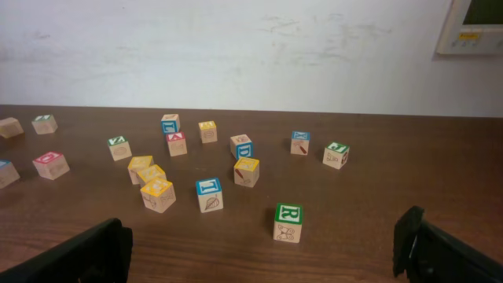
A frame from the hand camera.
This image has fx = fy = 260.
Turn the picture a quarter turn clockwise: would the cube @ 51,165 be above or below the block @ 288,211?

Above.

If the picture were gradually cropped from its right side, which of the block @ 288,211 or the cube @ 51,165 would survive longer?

The cube.

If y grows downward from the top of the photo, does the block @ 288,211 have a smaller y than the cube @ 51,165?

No.

